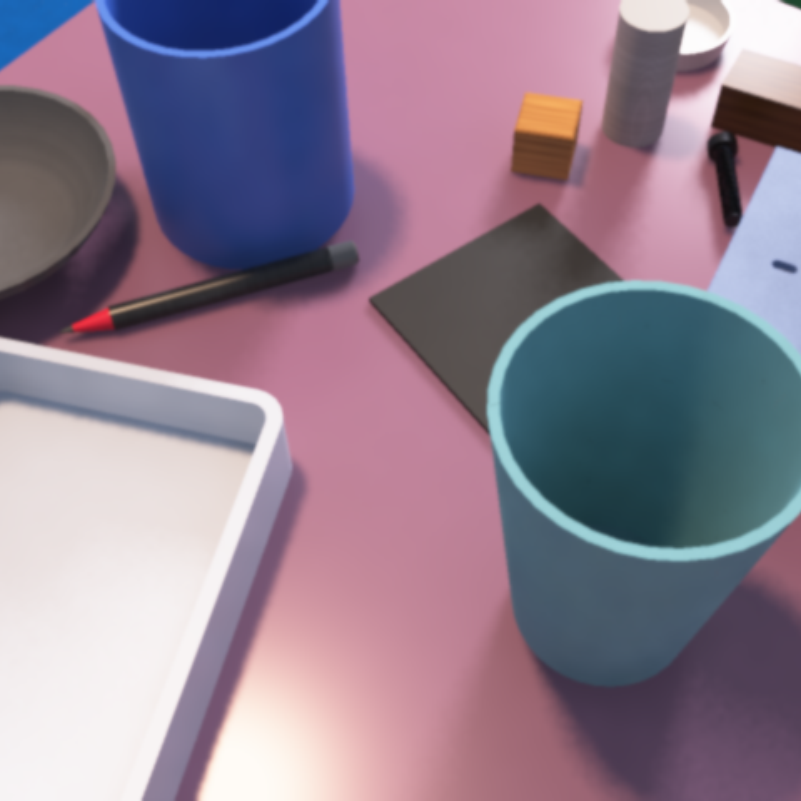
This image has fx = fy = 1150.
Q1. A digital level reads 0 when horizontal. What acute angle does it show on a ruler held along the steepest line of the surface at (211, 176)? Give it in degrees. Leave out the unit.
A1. 90

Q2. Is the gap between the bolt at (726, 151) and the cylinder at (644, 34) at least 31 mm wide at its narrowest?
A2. No.

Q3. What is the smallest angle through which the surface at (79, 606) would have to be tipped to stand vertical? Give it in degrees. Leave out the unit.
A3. 90

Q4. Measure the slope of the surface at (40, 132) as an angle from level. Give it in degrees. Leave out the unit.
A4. 48

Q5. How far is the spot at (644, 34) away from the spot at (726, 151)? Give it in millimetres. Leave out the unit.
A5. 63

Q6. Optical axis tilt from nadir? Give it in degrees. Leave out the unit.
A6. 34

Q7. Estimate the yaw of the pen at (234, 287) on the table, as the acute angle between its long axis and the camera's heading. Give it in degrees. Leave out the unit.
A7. 73

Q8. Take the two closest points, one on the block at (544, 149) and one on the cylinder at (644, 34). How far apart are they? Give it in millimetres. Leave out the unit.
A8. 13

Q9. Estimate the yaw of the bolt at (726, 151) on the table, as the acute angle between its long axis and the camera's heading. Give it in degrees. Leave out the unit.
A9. 5

